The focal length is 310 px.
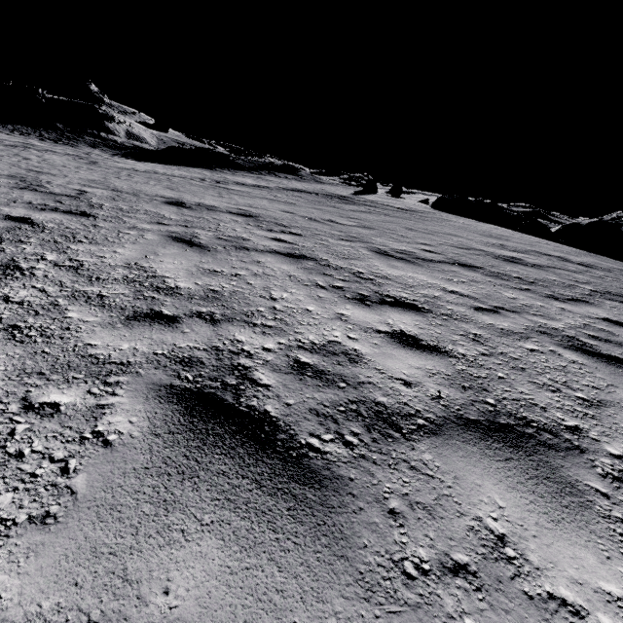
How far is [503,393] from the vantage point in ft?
7.97

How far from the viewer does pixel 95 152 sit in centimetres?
2983

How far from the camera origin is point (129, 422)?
1594 mm

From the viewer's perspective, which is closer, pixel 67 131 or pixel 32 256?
pixel 32 256

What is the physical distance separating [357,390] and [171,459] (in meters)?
1.21

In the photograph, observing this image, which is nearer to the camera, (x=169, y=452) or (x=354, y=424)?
(x=169, y=452)

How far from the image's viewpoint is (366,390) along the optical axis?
7.13 feet

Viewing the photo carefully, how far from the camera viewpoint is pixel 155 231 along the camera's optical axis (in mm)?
5387

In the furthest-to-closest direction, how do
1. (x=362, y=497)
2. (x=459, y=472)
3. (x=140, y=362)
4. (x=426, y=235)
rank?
(x=426, y=235), (x=140, y=362), (x=459, y=472), (x=362, y=497)

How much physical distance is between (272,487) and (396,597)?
0.60 meters

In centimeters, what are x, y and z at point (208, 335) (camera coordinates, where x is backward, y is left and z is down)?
(-251, 83, 19)

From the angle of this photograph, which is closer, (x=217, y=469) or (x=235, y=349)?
(x=217, y=469)

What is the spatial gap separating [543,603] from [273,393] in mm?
1489

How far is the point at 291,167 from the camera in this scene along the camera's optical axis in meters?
39.1

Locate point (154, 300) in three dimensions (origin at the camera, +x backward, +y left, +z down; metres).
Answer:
(-2.93, 1.48, -0.11)

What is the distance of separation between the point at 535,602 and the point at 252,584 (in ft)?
3.43

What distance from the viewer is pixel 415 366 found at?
8.50ft

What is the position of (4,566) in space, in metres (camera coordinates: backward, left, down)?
(-1.00, 0.99, 0.82)

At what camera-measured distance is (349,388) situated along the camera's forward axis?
2162mm

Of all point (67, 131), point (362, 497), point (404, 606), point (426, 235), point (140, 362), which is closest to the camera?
point (404, 606)

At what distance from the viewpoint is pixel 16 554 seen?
1.03 m

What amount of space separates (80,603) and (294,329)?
2.11m

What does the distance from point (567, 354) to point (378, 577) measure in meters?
3.38
